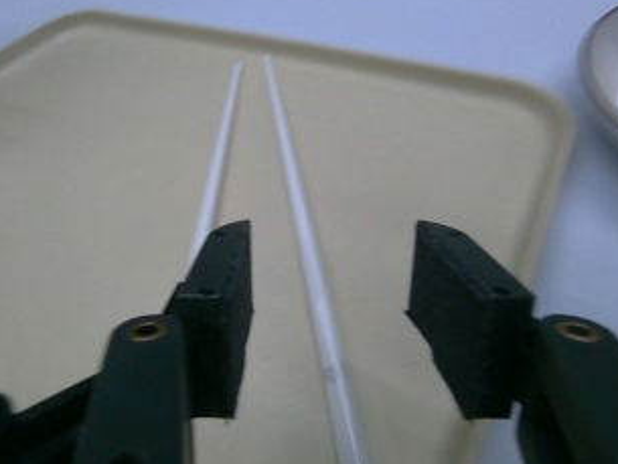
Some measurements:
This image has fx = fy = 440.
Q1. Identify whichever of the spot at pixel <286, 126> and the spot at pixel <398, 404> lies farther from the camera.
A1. spot at pixel <286, 126>

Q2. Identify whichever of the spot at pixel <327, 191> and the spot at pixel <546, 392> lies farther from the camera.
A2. spot at pixel <327, 191>

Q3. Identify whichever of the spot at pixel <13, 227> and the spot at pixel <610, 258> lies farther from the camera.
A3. spot at pixel <13, 227>

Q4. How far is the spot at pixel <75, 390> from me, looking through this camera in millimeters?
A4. 65

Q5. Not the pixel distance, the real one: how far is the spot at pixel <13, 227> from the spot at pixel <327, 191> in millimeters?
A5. 154

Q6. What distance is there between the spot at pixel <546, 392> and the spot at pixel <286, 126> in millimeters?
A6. 193

